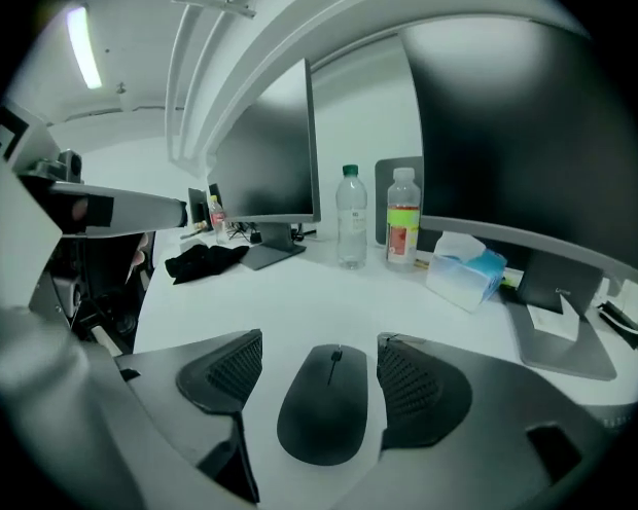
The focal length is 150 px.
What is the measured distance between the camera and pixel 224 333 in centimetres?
17.9

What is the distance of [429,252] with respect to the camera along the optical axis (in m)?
0.34

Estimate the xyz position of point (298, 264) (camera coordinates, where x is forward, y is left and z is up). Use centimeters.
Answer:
(37.7, 4.9, -2.4)

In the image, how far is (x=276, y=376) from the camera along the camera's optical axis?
126 millimetres

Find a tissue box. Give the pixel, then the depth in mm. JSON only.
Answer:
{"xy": [463, 271], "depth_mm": 166}

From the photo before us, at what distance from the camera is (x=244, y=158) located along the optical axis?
35.2 centimetres

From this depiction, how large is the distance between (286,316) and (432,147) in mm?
285

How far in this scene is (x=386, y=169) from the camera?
0.34m

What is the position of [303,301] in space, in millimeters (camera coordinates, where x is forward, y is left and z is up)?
(241, 25, -75)

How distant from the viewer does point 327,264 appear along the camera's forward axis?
363mm

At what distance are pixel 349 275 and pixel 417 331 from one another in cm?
17.1

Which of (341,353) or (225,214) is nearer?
(341,353)

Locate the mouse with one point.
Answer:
(323, 403)

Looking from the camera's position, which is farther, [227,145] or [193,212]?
[193,212]

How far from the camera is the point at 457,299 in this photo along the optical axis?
0.18 m

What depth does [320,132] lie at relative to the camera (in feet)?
2.13

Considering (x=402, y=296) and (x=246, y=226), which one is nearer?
(x=402, y=296)

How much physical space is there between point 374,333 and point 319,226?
1.947 ft

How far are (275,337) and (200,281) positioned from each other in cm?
28.7
